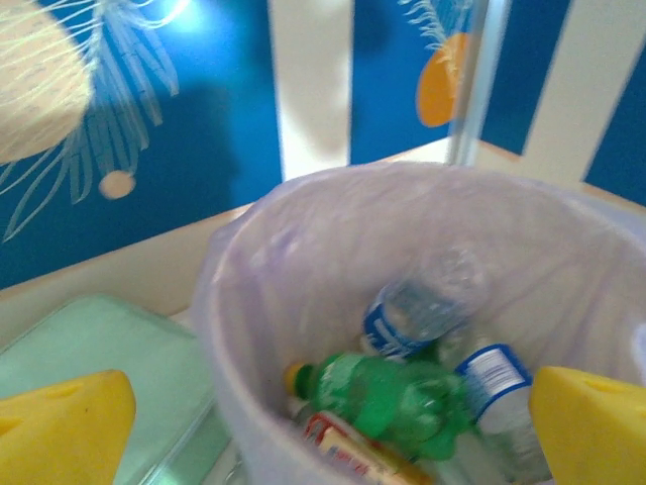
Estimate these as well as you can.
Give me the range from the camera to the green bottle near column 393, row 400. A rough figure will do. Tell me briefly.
The distance between the lens and the green bottle near column 393, row 400 is 27 cm.
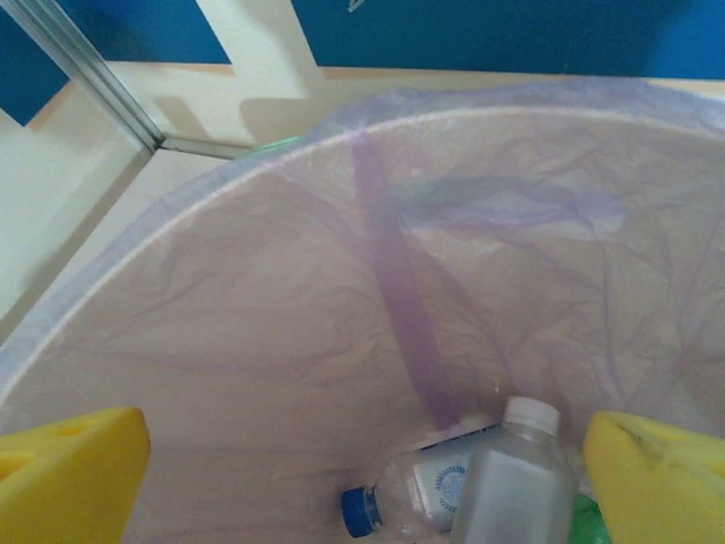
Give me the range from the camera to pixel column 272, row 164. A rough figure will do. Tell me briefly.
The distance between the lens and pixel column 272, row 164 is 14 cm.
